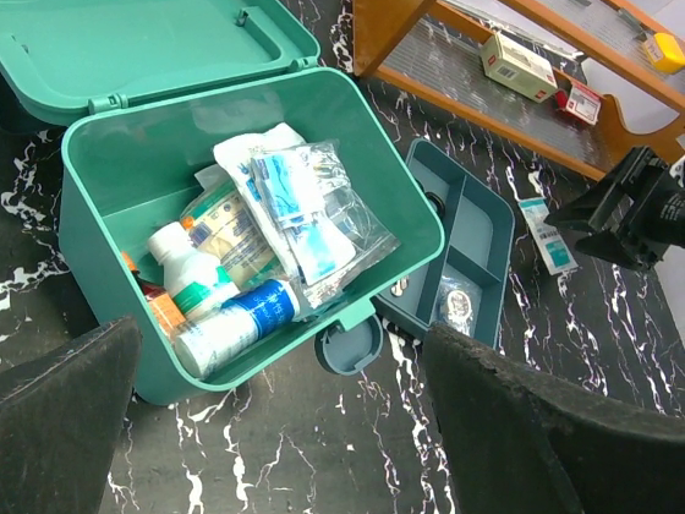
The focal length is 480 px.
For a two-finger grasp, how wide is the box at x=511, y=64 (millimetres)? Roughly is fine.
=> 57
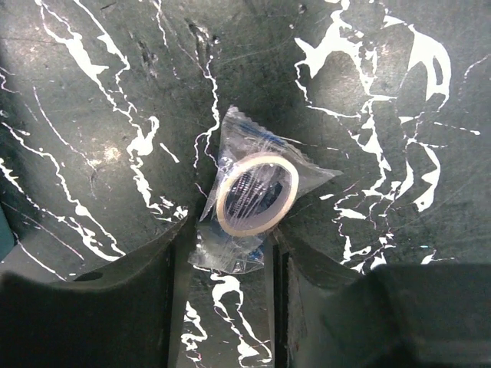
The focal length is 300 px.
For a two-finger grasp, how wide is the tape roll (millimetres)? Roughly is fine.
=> 30
